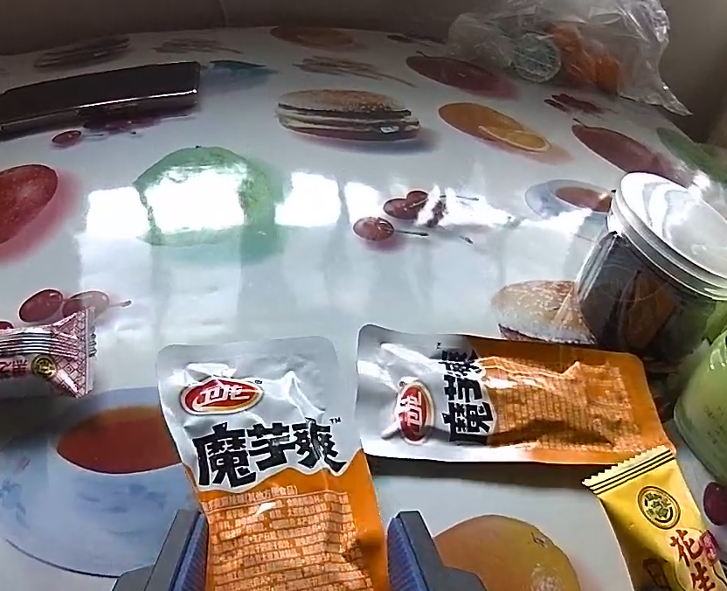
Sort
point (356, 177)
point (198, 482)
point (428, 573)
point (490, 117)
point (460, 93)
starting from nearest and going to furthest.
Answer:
point (428, 573) < point (198, 482) < point (356, 177) < point (490, 117) < point (460, 93)

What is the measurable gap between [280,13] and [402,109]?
0.833 ft

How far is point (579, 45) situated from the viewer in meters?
0.454

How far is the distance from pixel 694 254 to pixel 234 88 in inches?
12.08

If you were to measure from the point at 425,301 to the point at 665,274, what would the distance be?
99 mm

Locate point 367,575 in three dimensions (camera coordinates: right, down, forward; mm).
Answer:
(2, 64, 112)

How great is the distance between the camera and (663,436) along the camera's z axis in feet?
0.601

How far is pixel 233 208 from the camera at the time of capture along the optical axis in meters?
0.248

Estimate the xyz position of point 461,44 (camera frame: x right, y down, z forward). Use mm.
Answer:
(97, -240, 466)

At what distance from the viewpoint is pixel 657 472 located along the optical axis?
0.136 meters

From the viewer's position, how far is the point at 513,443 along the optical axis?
6.80 inches

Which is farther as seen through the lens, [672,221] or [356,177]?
[356,177]

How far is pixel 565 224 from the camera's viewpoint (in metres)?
0.285

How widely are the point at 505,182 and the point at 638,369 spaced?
143 millimetres

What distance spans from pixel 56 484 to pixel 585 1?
527 mm

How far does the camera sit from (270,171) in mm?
276

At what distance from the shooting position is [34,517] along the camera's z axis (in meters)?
0.129

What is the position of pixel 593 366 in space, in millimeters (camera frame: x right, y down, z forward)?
(92, 25, 198)

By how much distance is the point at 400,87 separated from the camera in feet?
1.287

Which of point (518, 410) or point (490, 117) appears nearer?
point (518, 410)

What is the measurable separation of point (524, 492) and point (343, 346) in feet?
0.271

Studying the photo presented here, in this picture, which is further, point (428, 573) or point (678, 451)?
point (678, 451)

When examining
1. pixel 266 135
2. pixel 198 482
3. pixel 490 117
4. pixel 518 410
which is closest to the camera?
pixel 198 482
